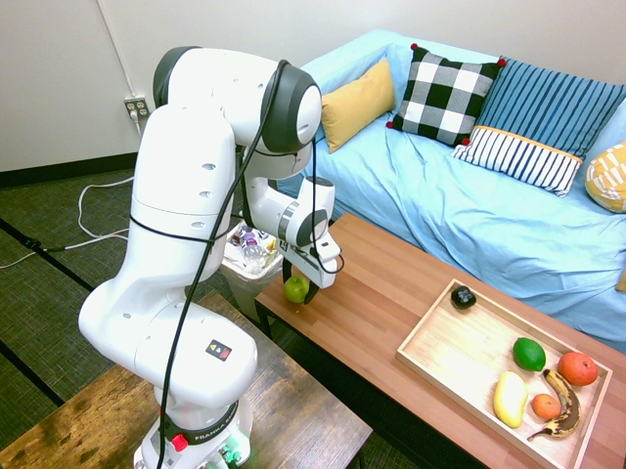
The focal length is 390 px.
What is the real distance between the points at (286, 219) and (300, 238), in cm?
5.2
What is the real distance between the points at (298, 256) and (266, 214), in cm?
20.3
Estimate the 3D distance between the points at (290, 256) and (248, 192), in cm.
27.9
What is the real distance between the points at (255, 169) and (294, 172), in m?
0.09
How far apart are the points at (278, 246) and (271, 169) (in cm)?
42.3
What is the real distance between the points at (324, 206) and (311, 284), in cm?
23.4
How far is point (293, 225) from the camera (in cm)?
82.0
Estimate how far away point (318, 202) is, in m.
0.85
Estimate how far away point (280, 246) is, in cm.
105.4
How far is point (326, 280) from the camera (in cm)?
95.0
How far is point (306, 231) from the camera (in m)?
0.82
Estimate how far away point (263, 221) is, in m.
0.84
